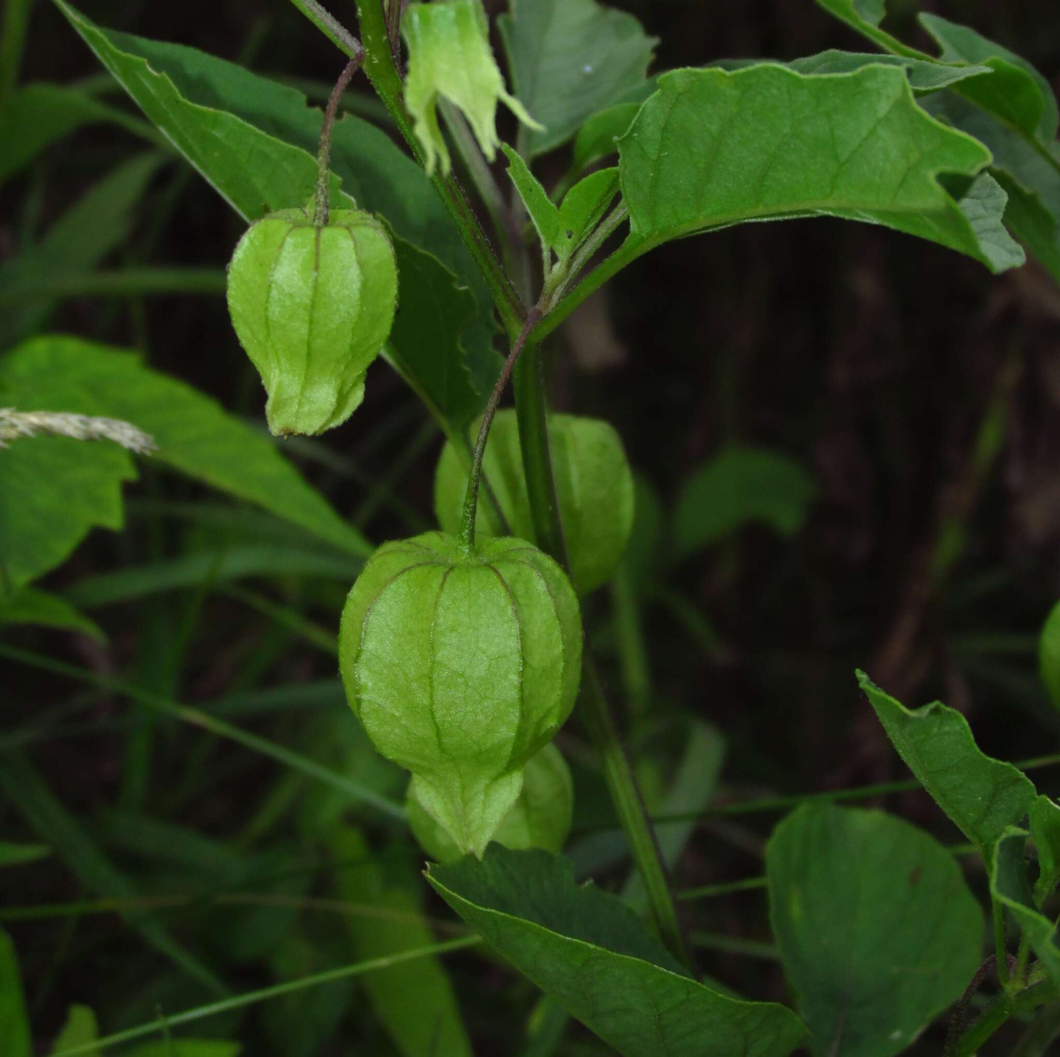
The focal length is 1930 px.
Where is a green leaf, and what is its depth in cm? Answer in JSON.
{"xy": [800, 157], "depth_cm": 19.8}
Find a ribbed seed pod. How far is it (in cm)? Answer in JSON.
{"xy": [460, 669], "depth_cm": 20.7}
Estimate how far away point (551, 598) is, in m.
0.210
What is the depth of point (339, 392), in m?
0.214
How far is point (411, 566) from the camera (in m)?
0.210
